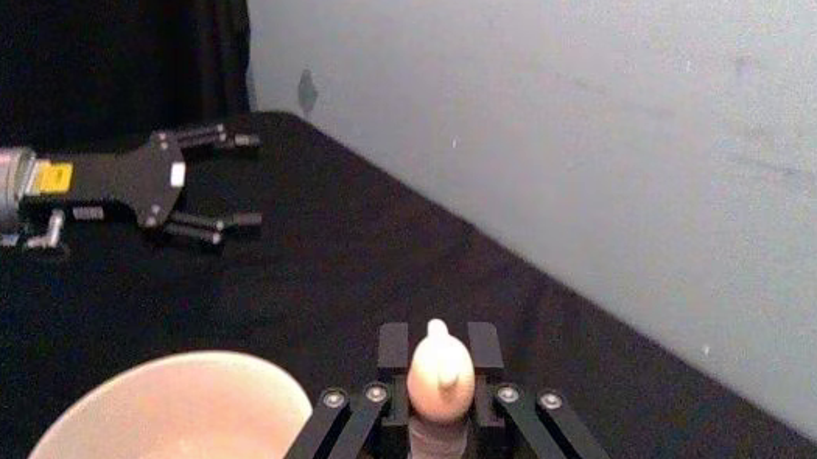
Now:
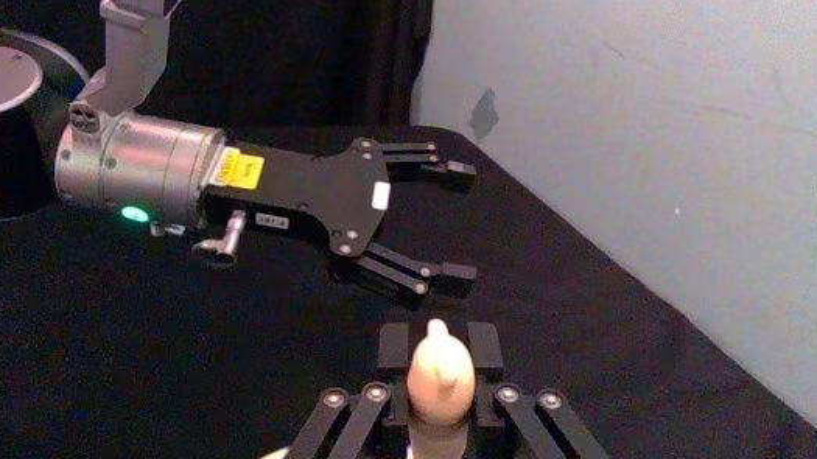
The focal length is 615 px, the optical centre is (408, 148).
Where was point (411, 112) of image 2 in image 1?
[249, 102]
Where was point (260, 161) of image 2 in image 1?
[69, 166]
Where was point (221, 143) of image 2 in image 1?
[32, 159]
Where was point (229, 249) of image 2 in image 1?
[53, 242]
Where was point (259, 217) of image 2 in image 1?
[76, 211]
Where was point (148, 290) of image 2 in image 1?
[1, 303]
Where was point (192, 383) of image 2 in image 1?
[52, 365]
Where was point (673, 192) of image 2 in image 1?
[448, 128]
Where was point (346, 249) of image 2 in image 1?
[151, 222]
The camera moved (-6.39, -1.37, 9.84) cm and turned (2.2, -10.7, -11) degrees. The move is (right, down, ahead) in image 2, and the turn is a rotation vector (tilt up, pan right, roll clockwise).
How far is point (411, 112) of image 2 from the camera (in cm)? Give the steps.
In image 1: (249, 102)
Lens distortion: small
Corrected for the turn = (249, 102) rotated by (-2.2, 10.7, 11) degrees = (376, 109)
Parallax in x = 376 - 411 = -35 px
Pixels from centre = 376 - 408 = -32 px
Depth = (focal length * move right - pixels from centre * move ahead) / parallax = (615 * (-6.39) - (-32) * 9.84) / (-35) = (-3929.85 - (-314.88)) / (-35) = -3614.97 / (-35) = 103.3 cm
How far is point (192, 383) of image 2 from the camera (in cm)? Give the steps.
In image 1: (52, 365)
Lens distortion: small
Corrected for the turn = (52, 365) rotated by (-2.2, 10.7, 11) degrees = (155, 315)
Parallax in y = 315 - 383 = -68 px
Pixels from centre = 315 - 148 = 167 px
Depth = (focal length * move down - pixels from centre * move ahead) / parallax = (615 * (-1.37) - 167 * 9.84) / (-68) = (-842.55 - 1643.28) / (-68) = -2485.83 / (-68) = 36.6 cm
